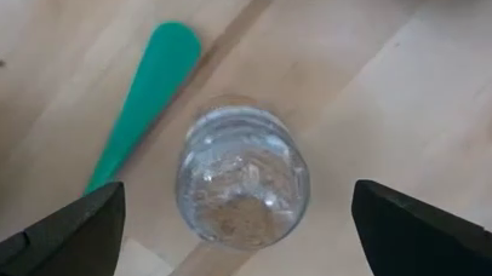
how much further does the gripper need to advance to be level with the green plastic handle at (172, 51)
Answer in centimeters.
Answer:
Approximately 5.5 centimeters
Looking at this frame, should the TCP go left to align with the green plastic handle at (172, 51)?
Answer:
Yes
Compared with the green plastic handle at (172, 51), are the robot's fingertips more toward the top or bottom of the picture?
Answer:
Bottom
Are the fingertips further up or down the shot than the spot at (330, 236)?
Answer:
Up
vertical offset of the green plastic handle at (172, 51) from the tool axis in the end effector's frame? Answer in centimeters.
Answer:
3.2 centimeters up
